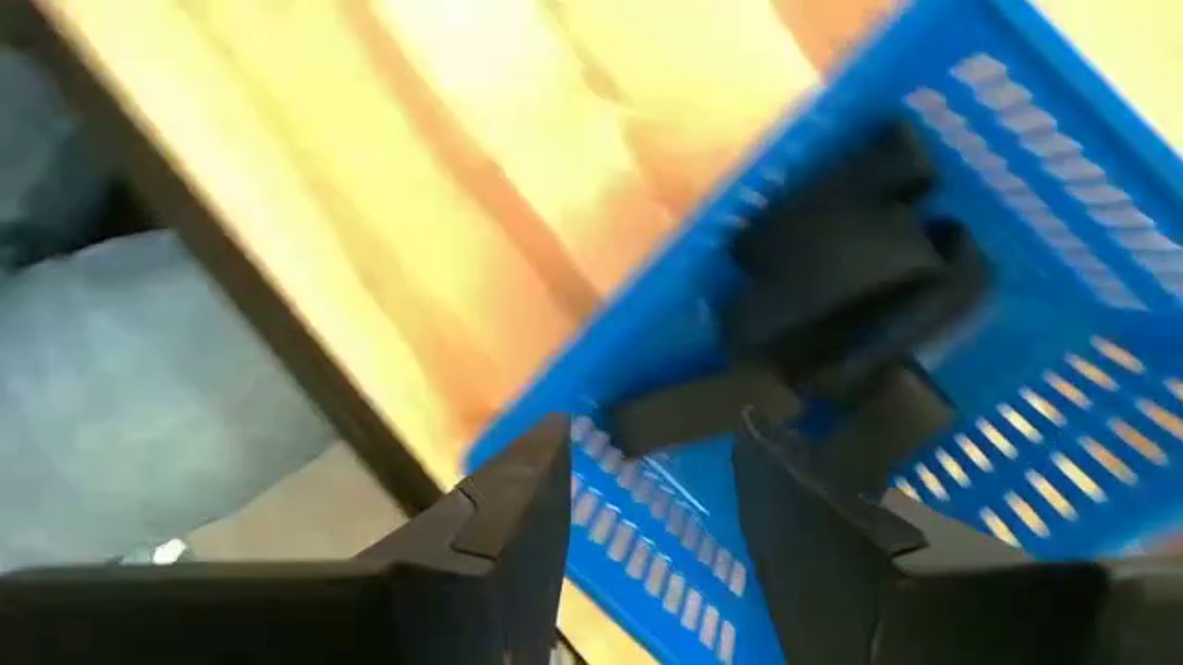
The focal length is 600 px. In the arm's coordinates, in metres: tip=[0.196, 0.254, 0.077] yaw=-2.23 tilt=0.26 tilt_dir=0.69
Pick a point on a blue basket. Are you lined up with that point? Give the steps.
Blue basket: at (1048, 468)
Where the gripper would land: (704, 317)
Gap right in the image ≈ 0.088 m
Gap up in the image ≈ -0.025 m
Image right, in the arm's axes = (cos(yaw), sin(yaw)) = (cos(-2.23), sin(-2.23)) = (-0.612, -0.790)
Image up, in the arm's axes = (-sin(yaw), cos(yaw)) = (0.790, -0.612)
Move = gap right × image right + gap up × image up = 0.088 × (-0.612, -0.790) + (-0.025) × (0.790, -0.612) = (-0.074, -0.054) m
Goal = tip + move = (0.196, 0.254) + (-0.074, -0.054) = (0.122, 0.200) m
Distance to move = √((-0.074)² + (-0.054)²) = 0.092 m
Lined up (within 0.02 m)? 0.092 ≥ 0.02, so no
